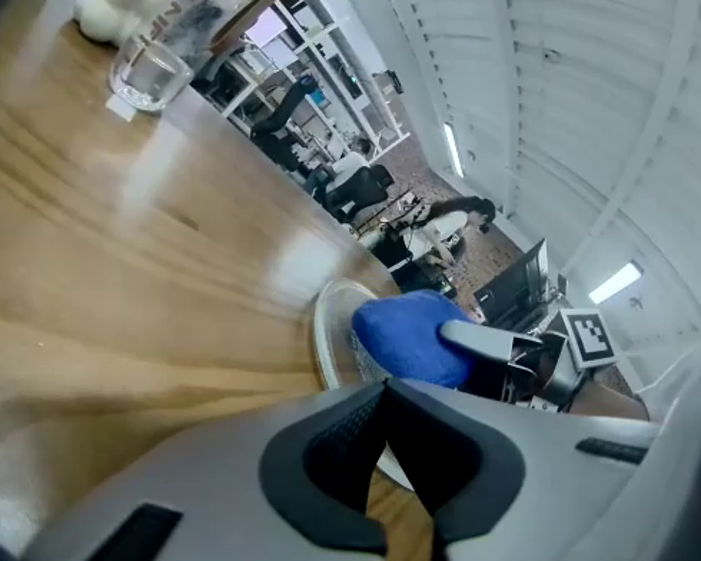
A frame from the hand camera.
Measured in 3D, the distance from the spot at pixel (x=554, y=364) to the plate at (x=329, y=339) is 20cm.
When the spot at pixel (x=402, y=96) and the plate at (x=329, y=339) are compared by camera distance, the farther is the spot at pixel (x=402, y=96).
The spot at pixel (x=475, y=178) has a depth from the camera of 360cm.
The estimated depth of the spot at pixel (x=554, y=364) from the camera is 13cm.
Comparing the spot at pixel (x=255, y=392) with the spot at pixel (x=448, y=171), the object at greater depth is the spot at pixel (x=448, y=171).
Comparing how far the spot at pixel (x=314, y=105) and the spot at pixel (x=571, y=354) are from the camera, the farther is the spot at pixel (x=314, y=105).
Measured point to point, the spot at pixel (x=448, y=171) and the spot at pixel (x=314, y=105) are 313cm apart.
Straight-line distance, the spot at pixel (x=475, y=178) to the spot at pixel (x=255, y=392): 480cm.
